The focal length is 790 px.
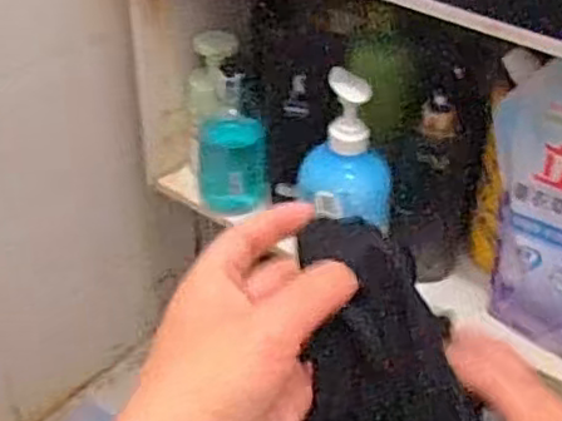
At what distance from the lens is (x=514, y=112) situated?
64.7 centimetres

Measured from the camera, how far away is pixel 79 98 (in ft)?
2.987

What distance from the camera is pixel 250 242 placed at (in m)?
0.346

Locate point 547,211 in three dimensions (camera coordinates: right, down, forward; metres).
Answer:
(0.226, 0.001, 0.642)

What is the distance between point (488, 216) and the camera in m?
0.730

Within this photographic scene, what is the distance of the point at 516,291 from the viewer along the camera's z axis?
67.9 cm

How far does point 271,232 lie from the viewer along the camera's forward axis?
0.355m

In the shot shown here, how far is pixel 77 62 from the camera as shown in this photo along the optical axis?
0.891 metres

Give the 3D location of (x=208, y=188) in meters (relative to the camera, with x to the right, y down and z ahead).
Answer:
(-0.073, -0.025, 0.857)

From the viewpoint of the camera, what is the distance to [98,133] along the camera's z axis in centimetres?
94.4

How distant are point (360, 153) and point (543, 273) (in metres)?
0.198

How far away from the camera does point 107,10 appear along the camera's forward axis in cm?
88.6

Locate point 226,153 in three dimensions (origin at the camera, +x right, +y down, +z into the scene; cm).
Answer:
(-5.4, -6.1, 83.9)
